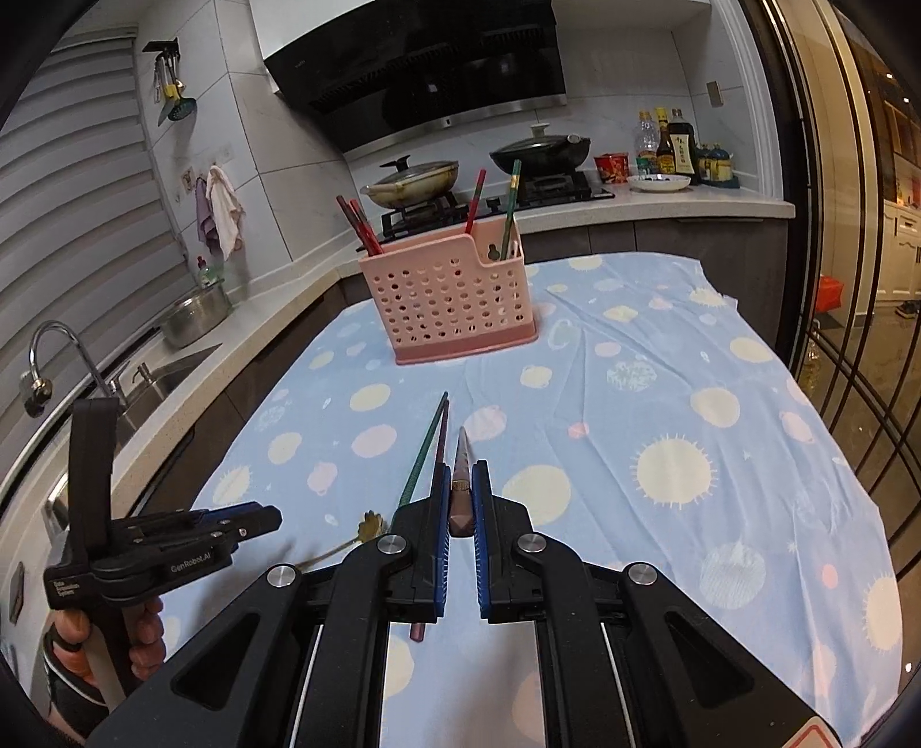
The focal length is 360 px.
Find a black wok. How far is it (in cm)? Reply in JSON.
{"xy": [541, 150], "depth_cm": 81.3}
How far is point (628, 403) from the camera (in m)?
0.300
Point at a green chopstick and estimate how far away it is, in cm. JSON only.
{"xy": [422, 454], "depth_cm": 31.8}
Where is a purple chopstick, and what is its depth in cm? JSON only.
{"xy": [441, 432], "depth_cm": 33.6}
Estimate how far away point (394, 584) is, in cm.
6.7
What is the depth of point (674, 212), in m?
0.681
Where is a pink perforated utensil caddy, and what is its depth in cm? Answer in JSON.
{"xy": [455, 294], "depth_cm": 39.6}
